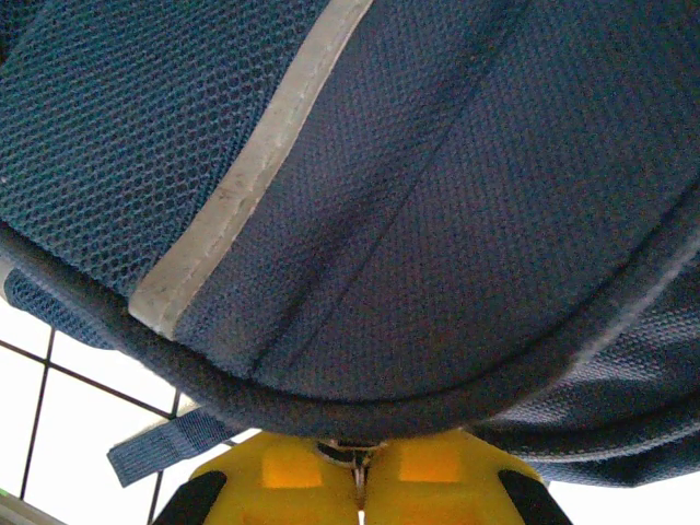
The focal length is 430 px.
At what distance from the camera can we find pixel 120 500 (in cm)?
26.8

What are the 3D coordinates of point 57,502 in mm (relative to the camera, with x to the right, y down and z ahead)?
(-193, 155, 283)

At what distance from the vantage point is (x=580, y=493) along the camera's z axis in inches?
7.70

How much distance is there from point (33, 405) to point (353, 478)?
0.311m

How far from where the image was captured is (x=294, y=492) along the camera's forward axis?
2.39 inches

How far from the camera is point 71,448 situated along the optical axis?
278 mm

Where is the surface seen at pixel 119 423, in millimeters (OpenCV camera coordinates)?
(-143, 97, 266)

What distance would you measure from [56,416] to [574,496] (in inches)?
12.09

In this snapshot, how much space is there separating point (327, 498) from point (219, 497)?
0.015m

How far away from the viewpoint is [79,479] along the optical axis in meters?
0.277

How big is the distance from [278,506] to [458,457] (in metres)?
0.028

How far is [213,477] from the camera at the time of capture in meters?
0.062

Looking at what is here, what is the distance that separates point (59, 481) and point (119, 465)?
53mm

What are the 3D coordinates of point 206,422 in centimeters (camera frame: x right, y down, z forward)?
(-8.2, 8.9, 24.6)

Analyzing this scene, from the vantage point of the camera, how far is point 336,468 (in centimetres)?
6.7

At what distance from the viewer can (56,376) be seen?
0.279 metres

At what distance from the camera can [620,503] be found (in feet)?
0.629
